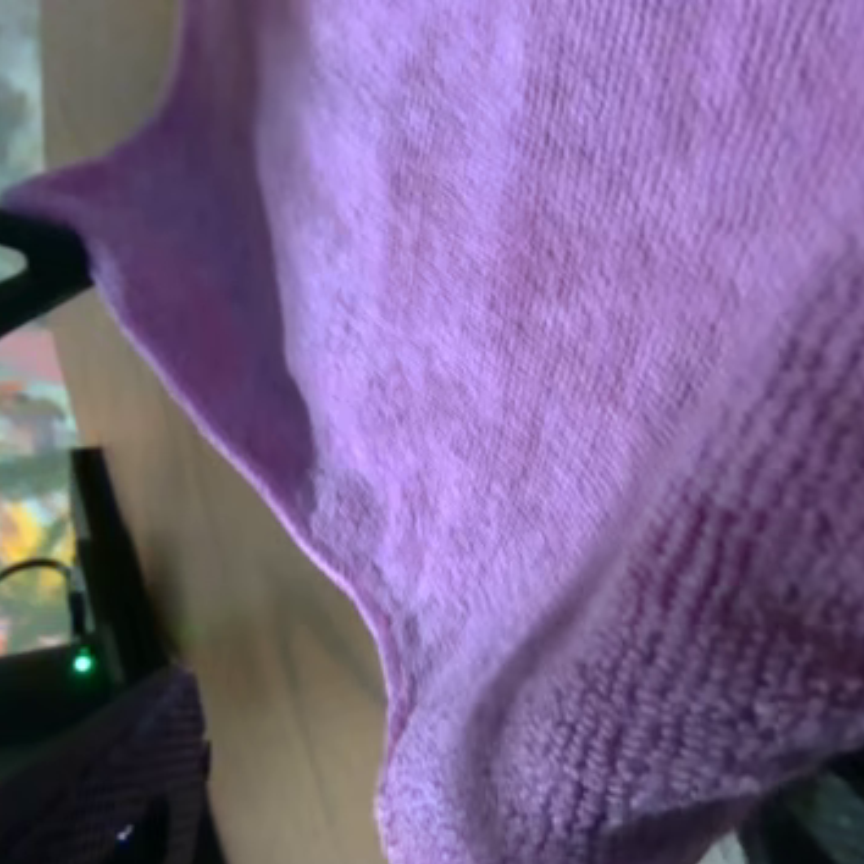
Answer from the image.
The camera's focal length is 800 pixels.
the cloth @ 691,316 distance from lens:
10 cm
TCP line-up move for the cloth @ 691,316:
Right 3 cm / up 4 cm
